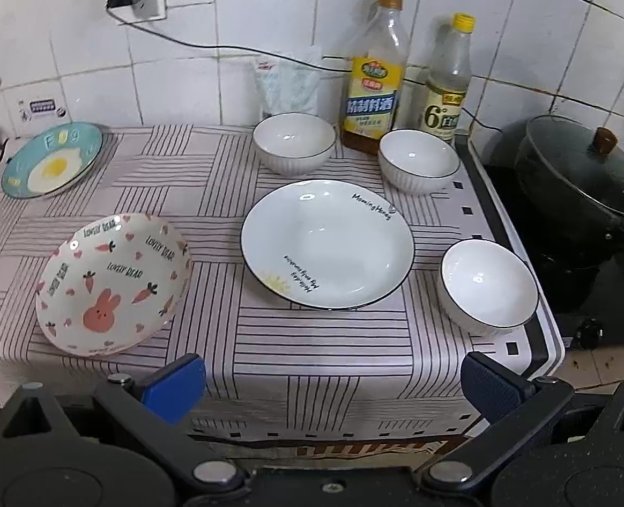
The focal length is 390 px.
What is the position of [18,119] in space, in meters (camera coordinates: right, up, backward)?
(-0.566, 0.260, -0.575)

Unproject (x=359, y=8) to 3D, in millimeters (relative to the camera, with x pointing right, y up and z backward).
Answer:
(64, 352, -488)

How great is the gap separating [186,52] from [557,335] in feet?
2.114

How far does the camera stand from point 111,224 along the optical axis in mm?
460

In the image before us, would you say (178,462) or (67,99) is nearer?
(178,462)

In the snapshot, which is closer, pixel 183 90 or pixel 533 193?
pixel 533 193

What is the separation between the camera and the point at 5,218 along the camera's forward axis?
1.564ft

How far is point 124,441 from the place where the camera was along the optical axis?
69mm

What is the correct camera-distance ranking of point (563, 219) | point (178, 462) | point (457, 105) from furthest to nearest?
point (457, 105) > point (563, 219) > point (178, 462)

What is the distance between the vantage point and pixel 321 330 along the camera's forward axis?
1.288ft

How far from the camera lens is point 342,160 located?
0.581 metres

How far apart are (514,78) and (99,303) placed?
69.6 centimetres

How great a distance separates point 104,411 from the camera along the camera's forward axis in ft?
0.242

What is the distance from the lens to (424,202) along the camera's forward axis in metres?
0.531

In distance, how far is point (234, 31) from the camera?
0.514 meters

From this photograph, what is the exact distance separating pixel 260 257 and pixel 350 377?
0.167 m

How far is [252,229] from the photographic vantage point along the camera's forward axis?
457 millimetres

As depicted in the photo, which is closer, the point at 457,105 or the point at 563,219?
the point at 563,219

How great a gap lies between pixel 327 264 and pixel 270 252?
6.5 cm

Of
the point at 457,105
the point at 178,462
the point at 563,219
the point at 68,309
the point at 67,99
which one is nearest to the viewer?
the point at 178,462

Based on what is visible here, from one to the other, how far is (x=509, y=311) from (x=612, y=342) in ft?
0.985

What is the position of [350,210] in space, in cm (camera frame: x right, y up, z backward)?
(5.0, 5.6, -50.6)

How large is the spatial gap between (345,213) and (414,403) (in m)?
0.246
